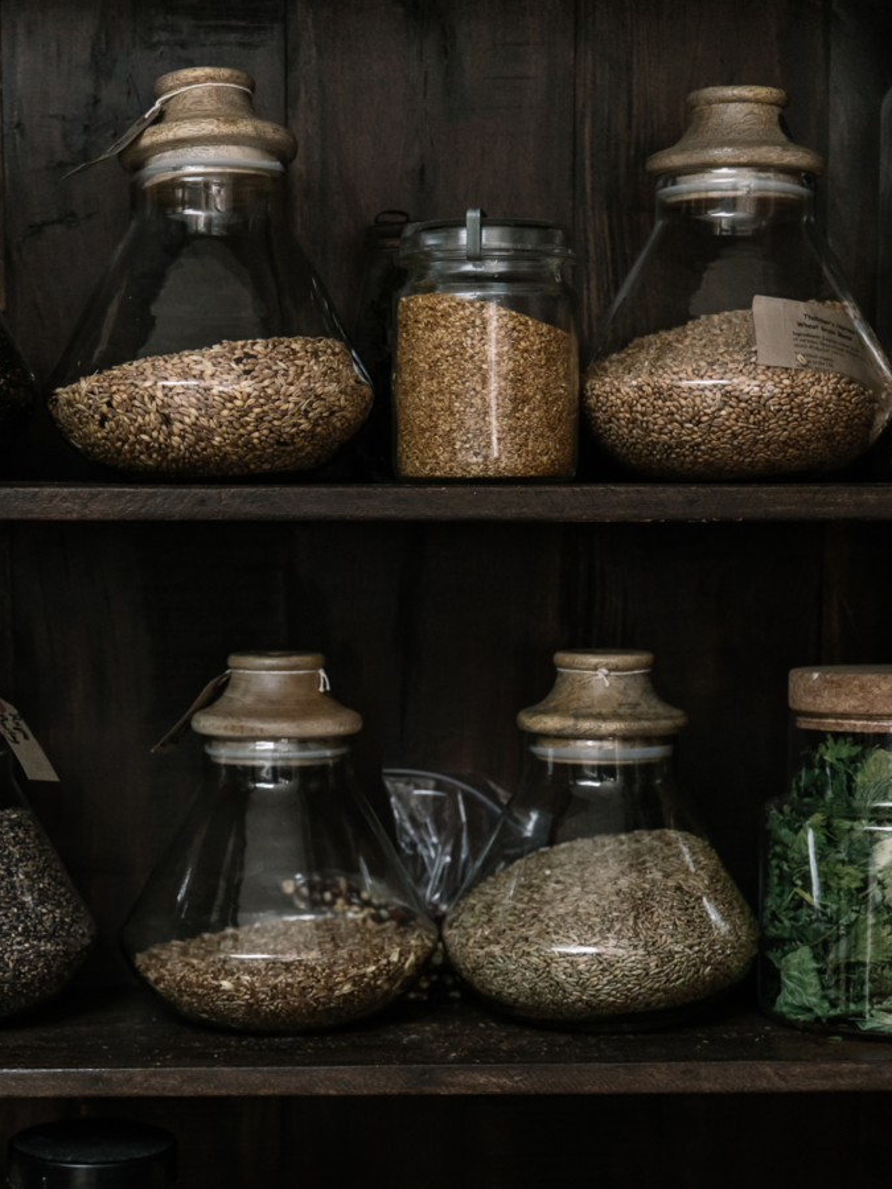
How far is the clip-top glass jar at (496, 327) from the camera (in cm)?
97.1
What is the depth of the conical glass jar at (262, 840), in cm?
99.3
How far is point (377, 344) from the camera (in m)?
1.106
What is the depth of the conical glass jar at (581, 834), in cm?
98.0
